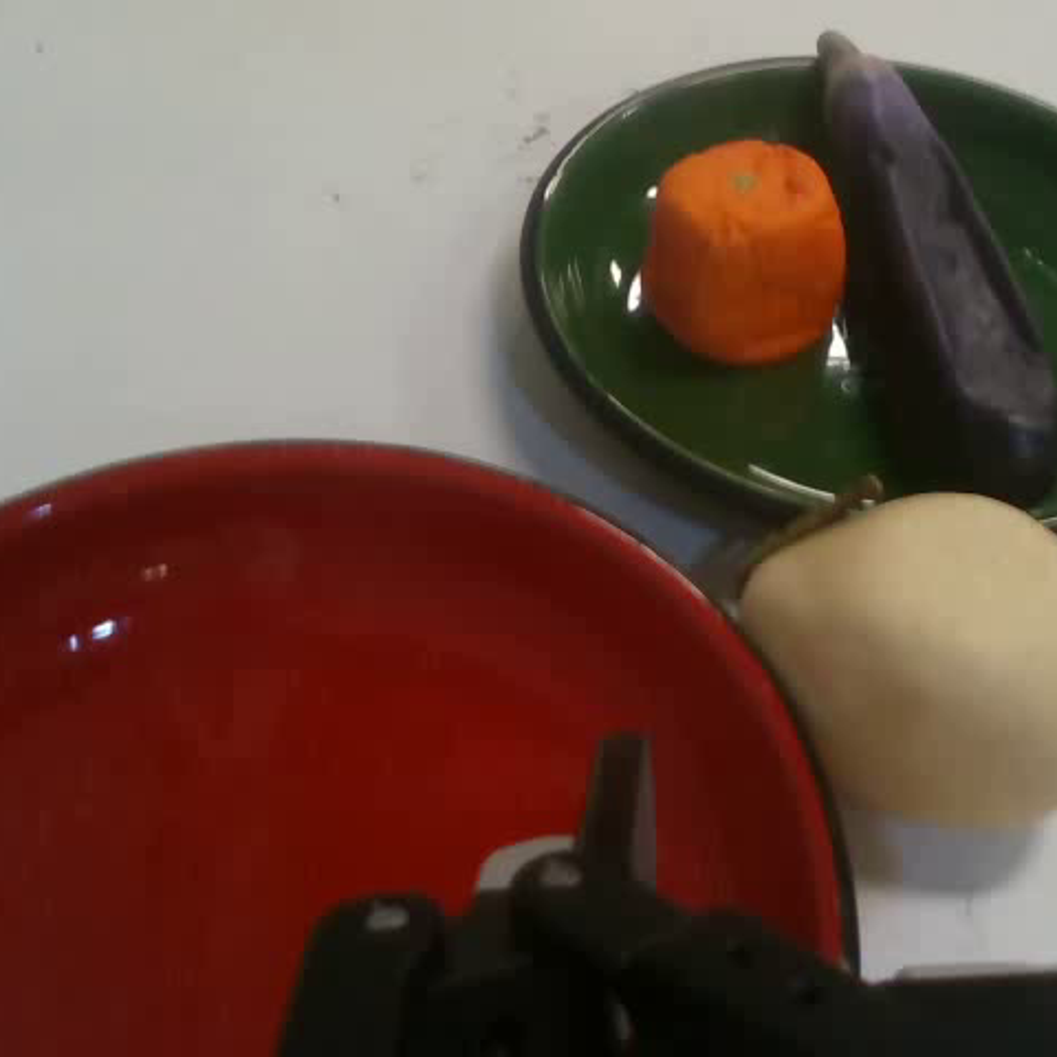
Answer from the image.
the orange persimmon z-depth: 0.392 meters
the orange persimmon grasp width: 0.061 meters
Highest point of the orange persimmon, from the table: 0.051 meters
